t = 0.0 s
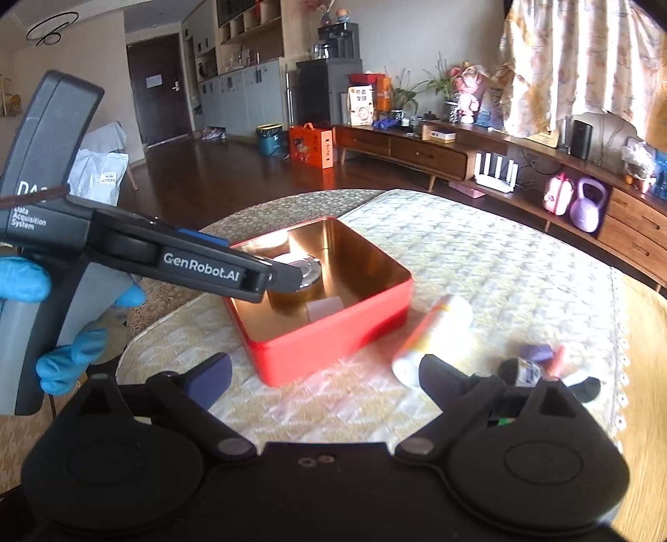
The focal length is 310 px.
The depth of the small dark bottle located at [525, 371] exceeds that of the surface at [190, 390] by 0.168m.
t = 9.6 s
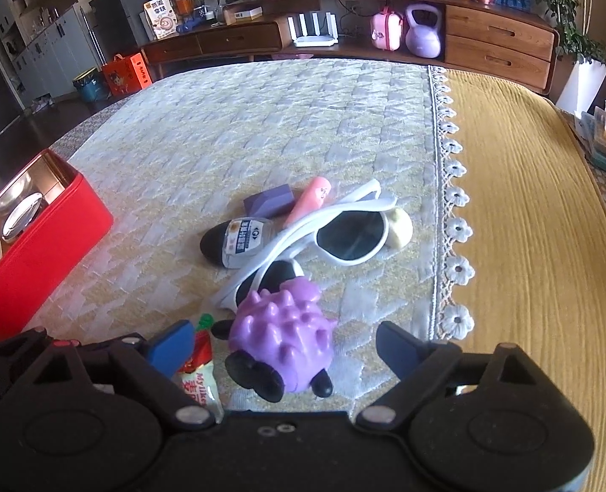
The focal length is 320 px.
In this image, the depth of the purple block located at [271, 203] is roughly 0.224m.
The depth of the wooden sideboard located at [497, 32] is 0.904m.
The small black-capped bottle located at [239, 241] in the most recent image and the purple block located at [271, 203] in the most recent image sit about 0.039m from each other.
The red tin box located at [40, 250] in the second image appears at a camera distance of 0.200m.
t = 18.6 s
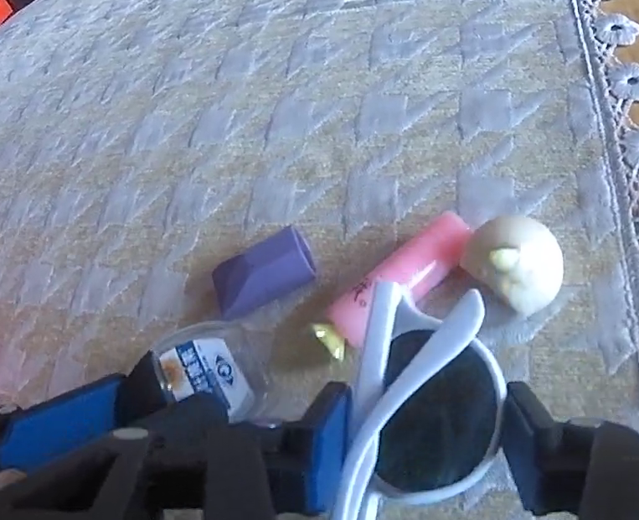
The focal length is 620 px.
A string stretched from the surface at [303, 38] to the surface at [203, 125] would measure 0.068m.
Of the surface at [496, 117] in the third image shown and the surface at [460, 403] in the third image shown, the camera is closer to the surface at [460, 403] in the third image shown.
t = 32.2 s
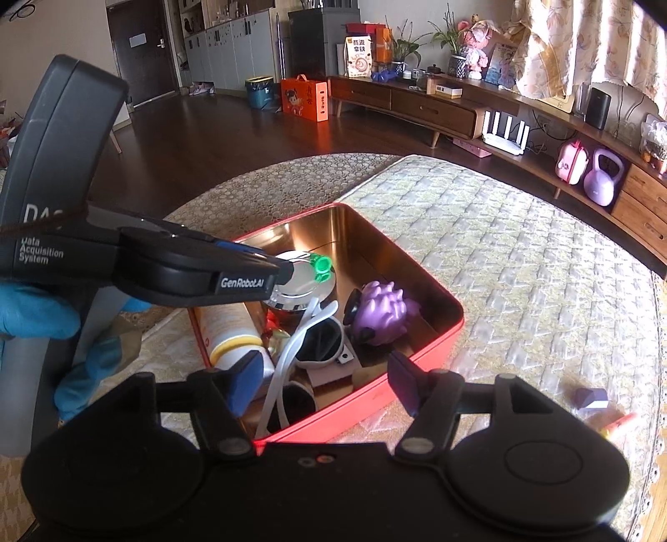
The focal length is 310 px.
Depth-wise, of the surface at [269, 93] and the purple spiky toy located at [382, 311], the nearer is the purple spiky toy located at [382, 311].
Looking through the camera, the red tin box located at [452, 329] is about 0.205m away.
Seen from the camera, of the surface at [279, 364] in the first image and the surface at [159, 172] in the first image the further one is the surface at [159, 172] in the first image.
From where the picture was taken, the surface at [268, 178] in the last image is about 0.501m away.
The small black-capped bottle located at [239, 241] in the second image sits 0.203m from the camera.
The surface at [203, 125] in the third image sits 0.297m from the camera.
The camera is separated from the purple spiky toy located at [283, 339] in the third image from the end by 0.128m.
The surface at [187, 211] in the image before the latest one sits 0.267m from the camera.
